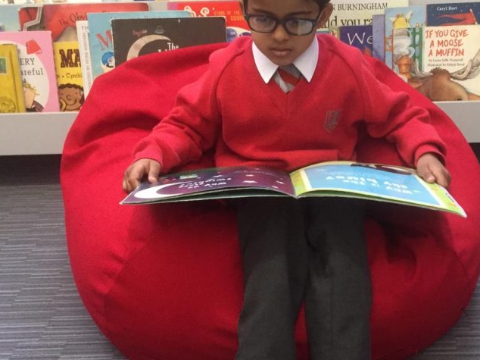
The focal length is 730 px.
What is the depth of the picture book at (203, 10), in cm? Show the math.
Opposite edges: (168, 9), (241, 7)
Real size ≈ 20.3 cm
Apparent size = √((241 - 168)² + (9 - 7)²) = 73 px
Depth = focal length · real size / apparent size = 730 · 20.3 / 73 = 203.0 cm
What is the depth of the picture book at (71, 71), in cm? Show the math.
Opposite edges: (65, 41), (73, 111)
Real size ≈ 20.0 cm
Apparent size = √((73 - 65)² + (111 - 41)²) = 70 px
Depth = focal length · real size / apparent size = 730 · 20.0 / 70 = 208.6 cm
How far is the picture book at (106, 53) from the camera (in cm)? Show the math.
Opposite edges: (84, 82), (189, 12)
Real size ≈ 34.7 cm
Apparent size = √((189 - 84)² + (82 - 12)²) = 126 px
Depth = focal length · real size / apparent size = 730 · 34.7 / 126 = 201.0 cm
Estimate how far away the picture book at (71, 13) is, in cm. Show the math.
Opposite edges: (18, 13), (148, 9)
Real size ≈ 36.0 cm
Apparent size = √((148 - 18)² + (13 - 9)²) = 130 px
Depth = focal length · real size / apparent size = 730 · 36.0 / 130 = 202.2 cm
